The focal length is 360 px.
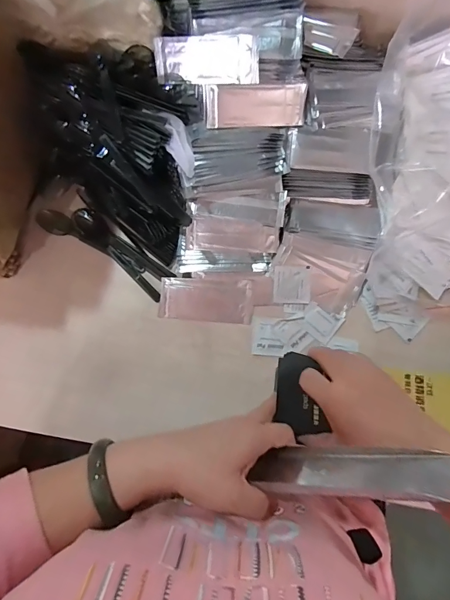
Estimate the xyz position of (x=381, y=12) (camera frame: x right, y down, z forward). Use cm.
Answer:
(20.4, -37.6, 43.6)

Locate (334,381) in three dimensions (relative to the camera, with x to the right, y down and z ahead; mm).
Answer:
(115, 84, 376)

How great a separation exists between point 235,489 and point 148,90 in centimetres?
46.2

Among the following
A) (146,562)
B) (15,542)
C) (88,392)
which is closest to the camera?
(146,562)

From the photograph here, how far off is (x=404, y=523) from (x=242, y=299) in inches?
32.71

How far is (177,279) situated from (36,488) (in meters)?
0.266

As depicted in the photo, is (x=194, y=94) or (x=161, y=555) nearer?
(x=161, y=555)

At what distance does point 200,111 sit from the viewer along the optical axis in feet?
1.470

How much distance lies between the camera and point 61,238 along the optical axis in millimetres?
488

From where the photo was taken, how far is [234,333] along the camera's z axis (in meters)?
0.473

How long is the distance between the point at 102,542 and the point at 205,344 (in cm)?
25.2

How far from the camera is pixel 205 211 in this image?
1.463ft

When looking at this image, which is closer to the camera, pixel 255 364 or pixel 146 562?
pixel 146 562

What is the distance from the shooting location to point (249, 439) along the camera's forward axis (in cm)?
33.2

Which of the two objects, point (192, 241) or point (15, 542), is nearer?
point (15, 542)

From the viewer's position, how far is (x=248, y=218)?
0.450 m

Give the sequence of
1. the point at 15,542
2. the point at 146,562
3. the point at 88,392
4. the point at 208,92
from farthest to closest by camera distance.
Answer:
1. the point at 88,392
2. the point at 208,92
3. the point at 15,542
4. the point at 146,562

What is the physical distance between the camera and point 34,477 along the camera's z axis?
0.308 meters

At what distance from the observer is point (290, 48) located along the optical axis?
37.9 cm

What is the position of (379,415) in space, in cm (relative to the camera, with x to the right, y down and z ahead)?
(15.0, 11.1, 34.9)

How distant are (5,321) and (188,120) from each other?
35.2 centimetres

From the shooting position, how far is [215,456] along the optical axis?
0.310 meters

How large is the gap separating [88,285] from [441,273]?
475 millimetres
